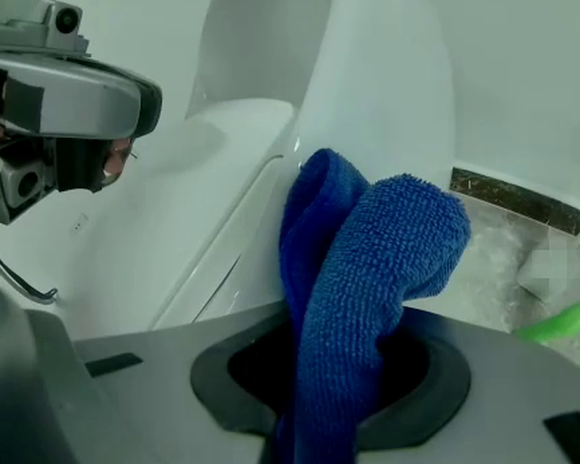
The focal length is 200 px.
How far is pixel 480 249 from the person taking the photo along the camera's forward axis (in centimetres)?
37.8

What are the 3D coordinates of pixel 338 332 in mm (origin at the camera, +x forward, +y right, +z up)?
(64, 15, -34)

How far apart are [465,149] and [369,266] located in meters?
0.539

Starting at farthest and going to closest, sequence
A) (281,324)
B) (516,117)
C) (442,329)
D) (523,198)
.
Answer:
(523,198) → (516,117) → (281,324) → (442,329)

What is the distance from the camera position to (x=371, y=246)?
66 mm

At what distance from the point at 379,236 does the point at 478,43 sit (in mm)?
486

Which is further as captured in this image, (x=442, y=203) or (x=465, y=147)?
(x=465, y=147)

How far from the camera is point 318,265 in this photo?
0.278 ft

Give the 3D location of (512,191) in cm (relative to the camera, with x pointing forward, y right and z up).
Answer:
(33.0, 58.0, 8.8)

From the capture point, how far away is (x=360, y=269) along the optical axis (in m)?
0.066

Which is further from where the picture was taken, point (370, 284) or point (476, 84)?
point (476, 84)

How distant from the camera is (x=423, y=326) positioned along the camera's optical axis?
62mm

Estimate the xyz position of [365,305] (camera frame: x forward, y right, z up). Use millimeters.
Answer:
(63, 24, -25)

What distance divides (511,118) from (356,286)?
52.9cm

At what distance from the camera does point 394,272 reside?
0.062 m

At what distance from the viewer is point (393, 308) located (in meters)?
0.061

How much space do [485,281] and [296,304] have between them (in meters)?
0.536

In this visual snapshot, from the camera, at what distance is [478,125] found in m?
0.292

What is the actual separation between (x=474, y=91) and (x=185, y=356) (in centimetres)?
56.1

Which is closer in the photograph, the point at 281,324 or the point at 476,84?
the point at 281,324

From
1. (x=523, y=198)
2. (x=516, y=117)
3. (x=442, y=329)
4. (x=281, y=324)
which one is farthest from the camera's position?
(x=523, y=198)

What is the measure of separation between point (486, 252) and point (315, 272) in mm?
558

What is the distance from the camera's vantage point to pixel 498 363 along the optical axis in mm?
36
